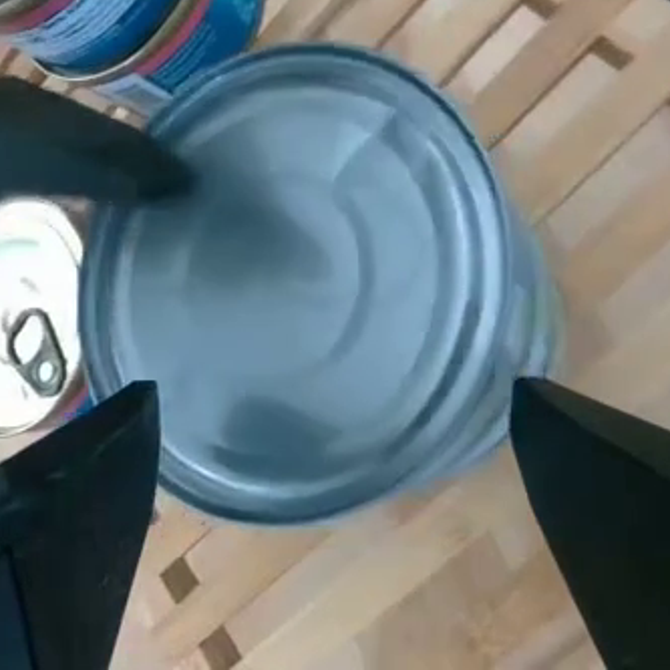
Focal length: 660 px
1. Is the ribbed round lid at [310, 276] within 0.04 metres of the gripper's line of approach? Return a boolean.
True
